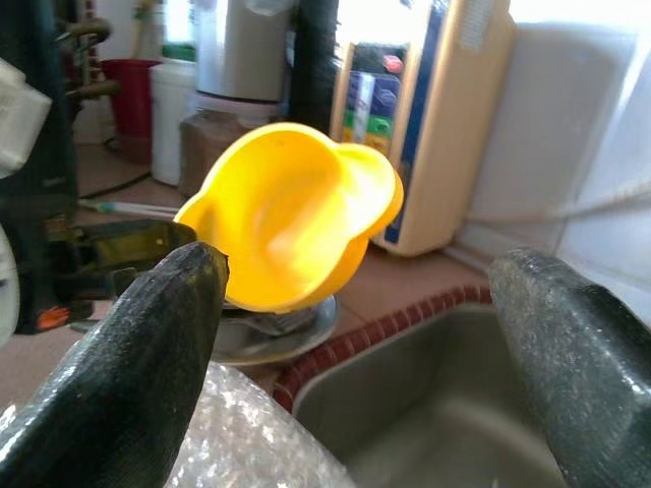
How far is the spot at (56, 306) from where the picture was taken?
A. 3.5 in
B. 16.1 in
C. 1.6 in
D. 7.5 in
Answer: D
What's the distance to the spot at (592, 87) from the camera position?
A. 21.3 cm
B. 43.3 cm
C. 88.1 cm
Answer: B
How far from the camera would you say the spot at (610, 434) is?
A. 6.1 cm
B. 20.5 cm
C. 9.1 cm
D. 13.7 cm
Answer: A
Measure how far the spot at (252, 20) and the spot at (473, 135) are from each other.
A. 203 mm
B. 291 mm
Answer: B
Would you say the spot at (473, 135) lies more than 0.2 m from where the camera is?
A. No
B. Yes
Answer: B
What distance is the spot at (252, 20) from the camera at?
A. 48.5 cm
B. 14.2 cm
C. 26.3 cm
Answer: A
